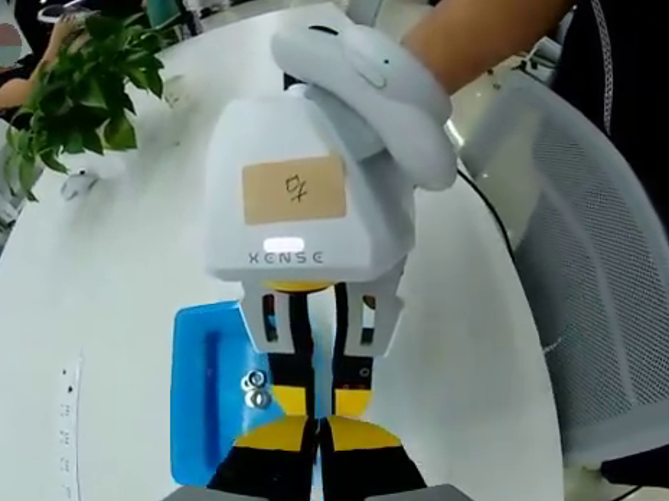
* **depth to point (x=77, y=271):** 39 cm
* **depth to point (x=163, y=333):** 31 cm
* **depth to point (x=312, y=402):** 16 cm
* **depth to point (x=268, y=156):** 7 cm
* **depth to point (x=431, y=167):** 7 cm
